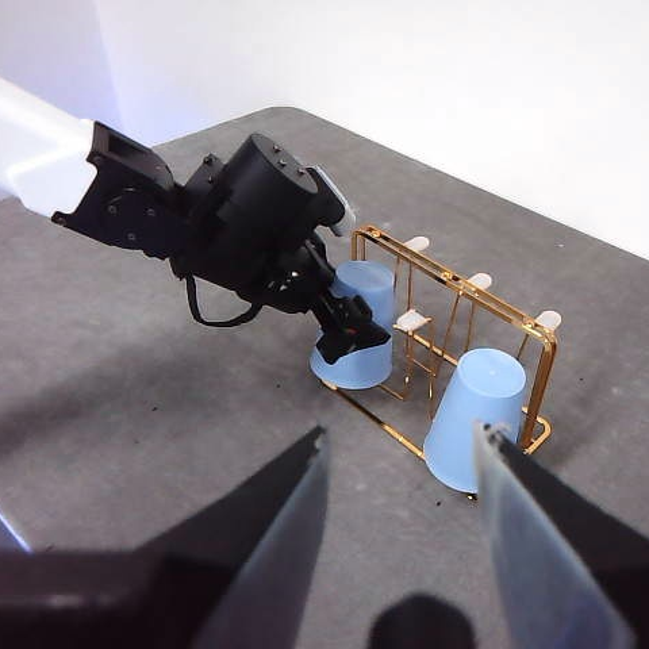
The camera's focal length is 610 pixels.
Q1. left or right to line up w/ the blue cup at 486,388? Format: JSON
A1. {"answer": "right"}

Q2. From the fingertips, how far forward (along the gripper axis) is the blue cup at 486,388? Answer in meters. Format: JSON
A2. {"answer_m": 0.305}

